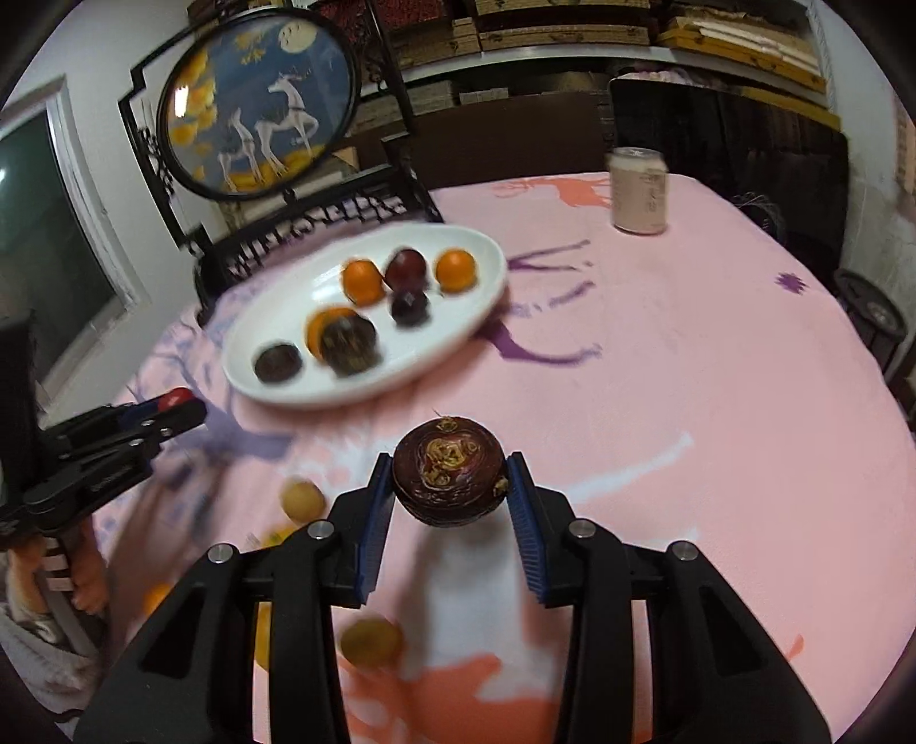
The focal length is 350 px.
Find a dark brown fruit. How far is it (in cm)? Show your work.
Location: (450, 478)
Edge pixels: (394, 488), (504, 455)
Span in the image = √((504 − 394)² + (488 − 455)²) = 115 px
Actual span ≈ 3.8 cm
Distance from the camera = focal length × actual span ÷ span in the image = 350 × 3.8 ÷ 115 = 11.6 cm
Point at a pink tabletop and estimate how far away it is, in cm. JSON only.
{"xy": [687, 355], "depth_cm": 19.0}
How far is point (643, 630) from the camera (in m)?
0.099
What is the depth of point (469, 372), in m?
0.227
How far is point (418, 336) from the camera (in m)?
0.257
